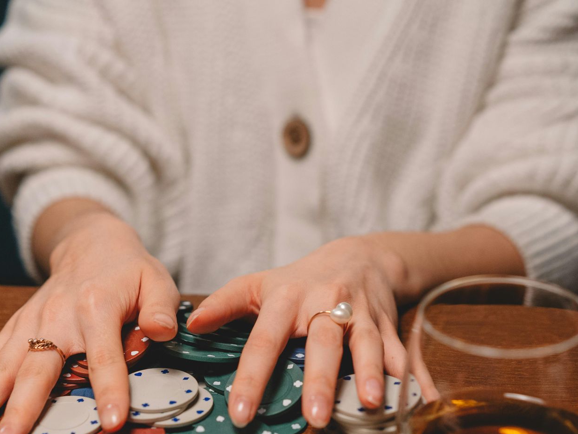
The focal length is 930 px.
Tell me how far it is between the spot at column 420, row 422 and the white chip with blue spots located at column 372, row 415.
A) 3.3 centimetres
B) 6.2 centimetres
B) 6.2 centimetres
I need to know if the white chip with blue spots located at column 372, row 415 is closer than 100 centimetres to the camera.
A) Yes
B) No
A) Yes
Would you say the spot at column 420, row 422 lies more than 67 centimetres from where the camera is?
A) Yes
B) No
B) No
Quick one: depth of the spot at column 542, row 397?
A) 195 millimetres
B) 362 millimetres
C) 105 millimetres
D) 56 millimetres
B) 362 millimetres
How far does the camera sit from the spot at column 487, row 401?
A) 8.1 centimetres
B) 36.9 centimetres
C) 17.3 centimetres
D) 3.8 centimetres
B) 36.9 centimetres
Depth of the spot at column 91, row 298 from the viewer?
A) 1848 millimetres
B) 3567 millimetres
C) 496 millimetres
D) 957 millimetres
C) 496 millimetres
